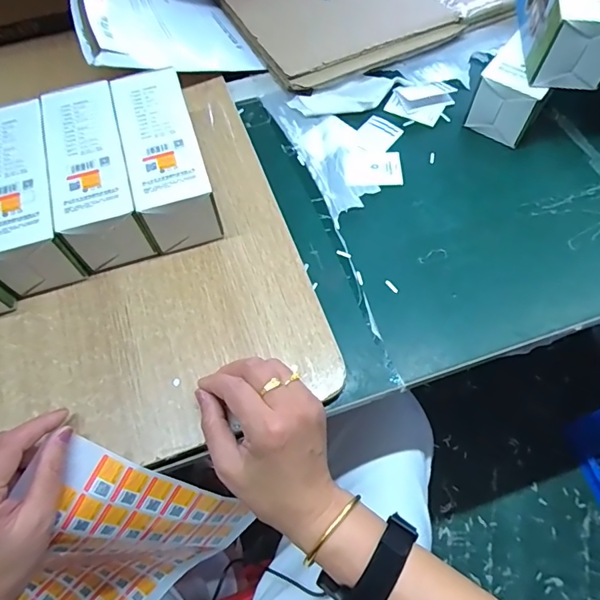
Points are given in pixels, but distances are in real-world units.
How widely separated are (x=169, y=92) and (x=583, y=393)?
1149 millimetres

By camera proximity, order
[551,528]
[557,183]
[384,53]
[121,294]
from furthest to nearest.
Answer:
1. [551,528]
2. [384,53]
3. [557,183]
4. [121,294]

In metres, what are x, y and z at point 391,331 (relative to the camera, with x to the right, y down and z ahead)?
(0.087, 0.030, 0.435)

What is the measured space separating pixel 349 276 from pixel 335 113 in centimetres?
22.9

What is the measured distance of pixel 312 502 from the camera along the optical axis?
33.4cm

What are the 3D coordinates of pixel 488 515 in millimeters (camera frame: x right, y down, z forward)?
(418, 479, 1013)

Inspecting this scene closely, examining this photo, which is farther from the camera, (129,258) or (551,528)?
(551,528)

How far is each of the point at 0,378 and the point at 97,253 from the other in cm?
13.4

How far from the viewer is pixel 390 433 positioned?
0.57 meters

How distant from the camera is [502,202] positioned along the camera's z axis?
19.51 inches

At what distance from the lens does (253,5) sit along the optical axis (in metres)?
0.64

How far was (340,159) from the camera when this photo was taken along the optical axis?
0.52 m

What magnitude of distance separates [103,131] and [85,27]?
0.498 ft

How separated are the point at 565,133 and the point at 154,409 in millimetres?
552

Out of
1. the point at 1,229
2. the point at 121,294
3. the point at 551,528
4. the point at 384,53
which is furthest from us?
the point at 551,528

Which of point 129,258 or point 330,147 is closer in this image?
point 129,258

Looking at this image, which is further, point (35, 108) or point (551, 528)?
point (551, 528)

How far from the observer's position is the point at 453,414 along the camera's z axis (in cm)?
113.8

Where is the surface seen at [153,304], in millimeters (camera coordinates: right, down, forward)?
(-138, 4, 430)

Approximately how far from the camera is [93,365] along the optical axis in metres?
0.40

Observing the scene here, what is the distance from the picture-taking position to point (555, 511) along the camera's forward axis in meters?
1.01

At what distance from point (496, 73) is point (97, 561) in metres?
0.66

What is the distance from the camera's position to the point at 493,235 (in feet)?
1.57
